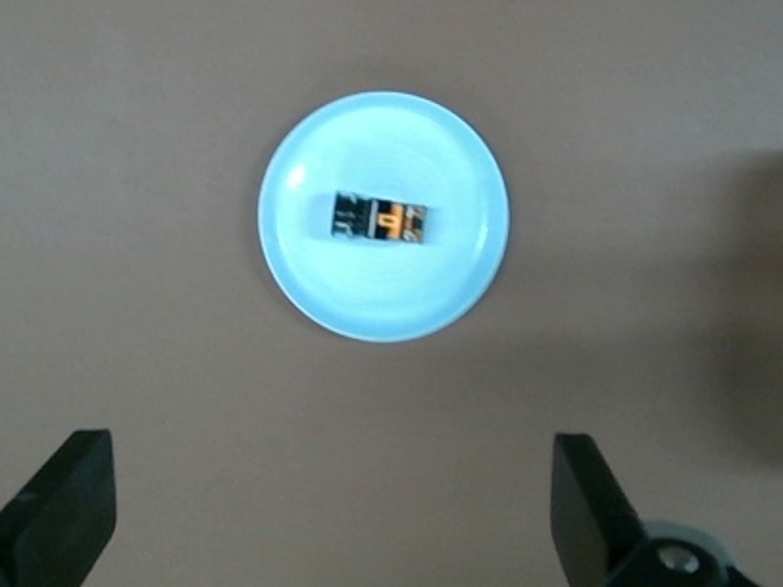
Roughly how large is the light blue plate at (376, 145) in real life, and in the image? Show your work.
Real size ≈ 18.9 cm
Edges: (295, 127), (472, 304)
Size in pixels = √((472 - 295)² + (304 - 127)²) = 250 px
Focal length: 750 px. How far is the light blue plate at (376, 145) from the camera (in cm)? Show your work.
Distance = focal length × real size / size in pixels = 750 × 18.9 / 250 = 56.7 cm
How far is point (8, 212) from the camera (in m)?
0.558
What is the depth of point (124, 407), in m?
0.562
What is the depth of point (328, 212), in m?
0.569
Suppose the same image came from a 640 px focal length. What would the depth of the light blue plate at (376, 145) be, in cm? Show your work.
Distance = focal length × real size / size in pixels = 640 × 18.9 / 250 = 48.4 cm
